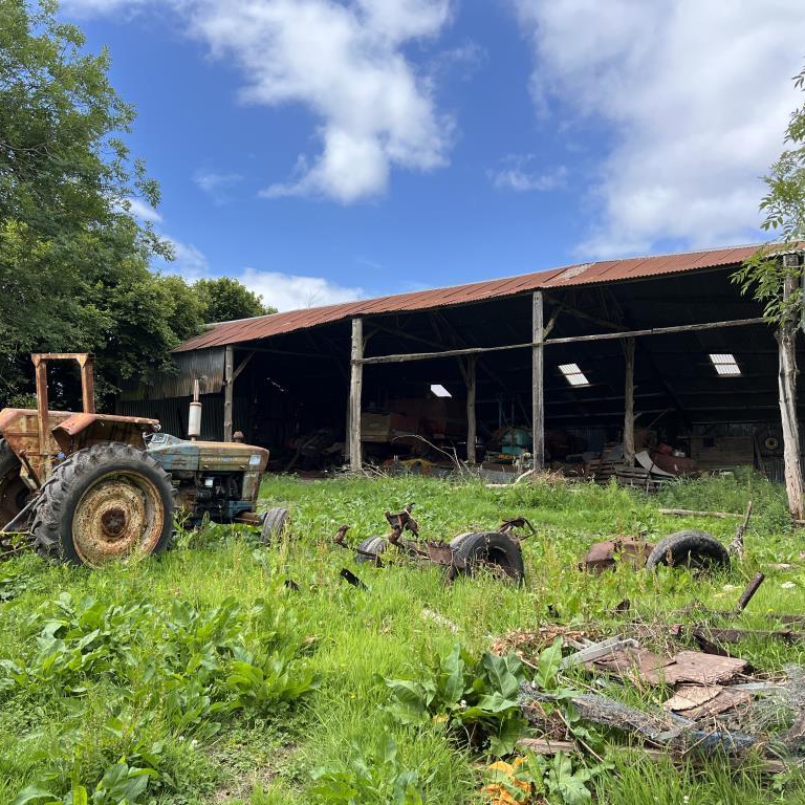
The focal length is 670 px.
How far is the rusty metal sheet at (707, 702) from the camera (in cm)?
272.1
